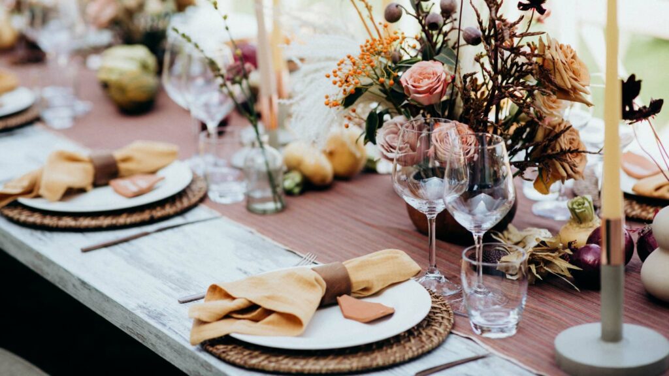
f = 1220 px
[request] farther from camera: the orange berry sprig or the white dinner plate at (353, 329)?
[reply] The orange berry sprig.
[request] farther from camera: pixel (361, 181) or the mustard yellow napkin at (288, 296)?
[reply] Pixel (361, 181).
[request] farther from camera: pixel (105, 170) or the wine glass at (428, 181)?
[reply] Pixel (105, 170).
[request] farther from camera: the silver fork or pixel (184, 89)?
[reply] Pixel (184, 89).
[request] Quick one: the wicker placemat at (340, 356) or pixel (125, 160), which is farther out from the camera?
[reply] Pixel (125, 160).
